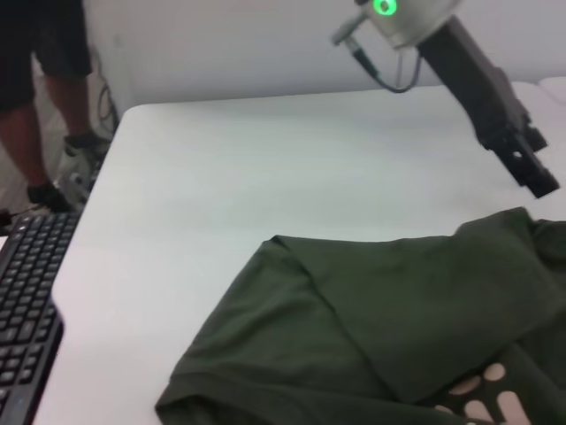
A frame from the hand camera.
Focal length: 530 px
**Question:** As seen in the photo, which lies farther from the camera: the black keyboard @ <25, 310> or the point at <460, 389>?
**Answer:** black keyboard @ <25, 310>

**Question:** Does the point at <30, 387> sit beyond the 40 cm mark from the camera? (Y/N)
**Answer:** Y

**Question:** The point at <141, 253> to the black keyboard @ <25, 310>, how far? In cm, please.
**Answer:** 31.1

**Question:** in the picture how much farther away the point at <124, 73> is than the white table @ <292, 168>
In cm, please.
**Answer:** 14.1

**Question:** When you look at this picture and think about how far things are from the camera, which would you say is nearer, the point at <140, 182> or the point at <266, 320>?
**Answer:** point at <266, 320>

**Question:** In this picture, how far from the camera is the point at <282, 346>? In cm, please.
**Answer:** 39.3

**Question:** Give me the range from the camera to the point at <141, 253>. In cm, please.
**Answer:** 48.5

